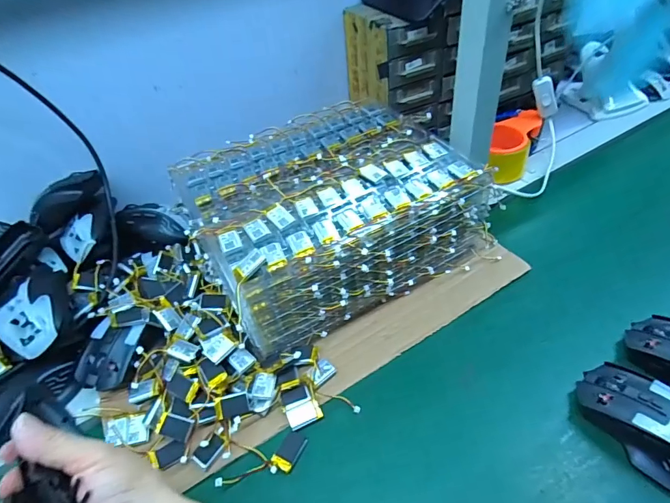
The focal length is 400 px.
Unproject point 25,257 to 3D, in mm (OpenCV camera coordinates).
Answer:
(-374, 8, 489)

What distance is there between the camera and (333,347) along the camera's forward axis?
0.439 metres

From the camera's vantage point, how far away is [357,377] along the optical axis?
41.3 cm

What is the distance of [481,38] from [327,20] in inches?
11.08

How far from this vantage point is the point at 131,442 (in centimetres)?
37.9

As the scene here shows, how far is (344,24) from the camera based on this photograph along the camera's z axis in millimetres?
623

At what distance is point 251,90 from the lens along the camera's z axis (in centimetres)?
60.4

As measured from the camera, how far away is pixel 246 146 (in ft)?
1.751

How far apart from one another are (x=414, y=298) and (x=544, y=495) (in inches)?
8.57

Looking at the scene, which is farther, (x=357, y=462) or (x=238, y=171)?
(x=238, y=171)

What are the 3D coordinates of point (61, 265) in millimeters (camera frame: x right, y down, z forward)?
(-341, 18, 505)

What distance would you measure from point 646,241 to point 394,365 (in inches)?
14.89

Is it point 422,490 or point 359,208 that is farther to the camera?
point 359,208

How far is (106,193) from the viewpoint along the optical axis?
0.531 meters

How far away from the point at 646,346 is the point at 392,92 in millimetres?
431

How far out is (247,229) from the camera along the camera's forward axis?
408 millimetres

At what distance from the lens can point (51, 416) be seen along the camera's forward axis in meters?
0.273

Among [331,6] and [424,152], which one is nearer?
[424,152]

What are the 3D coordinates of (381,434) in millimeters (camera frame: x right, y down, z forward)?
(43, 167, 368)

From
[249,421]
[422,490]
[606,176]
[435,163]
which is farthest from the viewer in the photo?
[606,176]

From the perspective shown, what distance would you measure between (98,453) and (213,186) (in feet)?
0.999

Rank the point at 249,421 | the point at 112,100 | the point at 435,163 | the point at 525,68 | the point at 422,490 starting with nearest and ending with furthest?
the point at 422,490
the point at 249,421
the point at 435,163
the point at 112,100
the point at 525,68

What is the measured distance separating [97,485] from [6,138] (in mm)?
522
